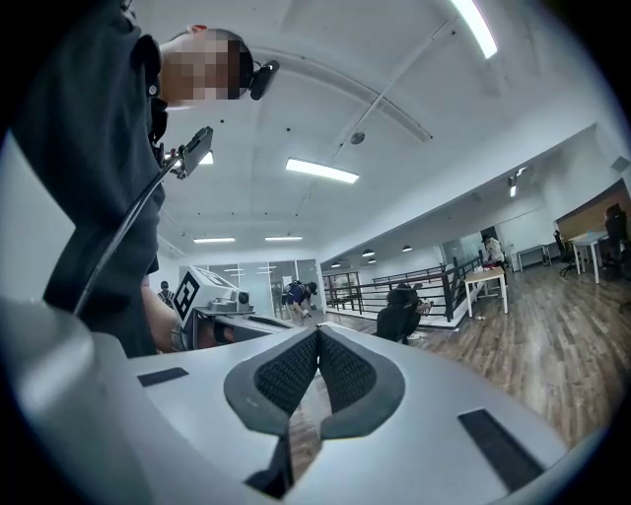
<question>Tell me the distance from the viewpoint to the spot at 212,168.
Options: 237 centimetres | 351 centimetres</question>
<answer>237 centimetres</answer>
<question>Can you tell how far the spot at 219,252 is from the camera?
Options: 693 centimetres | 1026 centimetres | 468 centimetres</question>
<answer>468 centimetres</answer>
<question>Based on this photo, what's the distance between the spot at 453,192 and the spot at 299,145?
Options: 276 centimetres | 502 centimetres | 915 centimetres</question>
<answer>276 centimetres</answer>
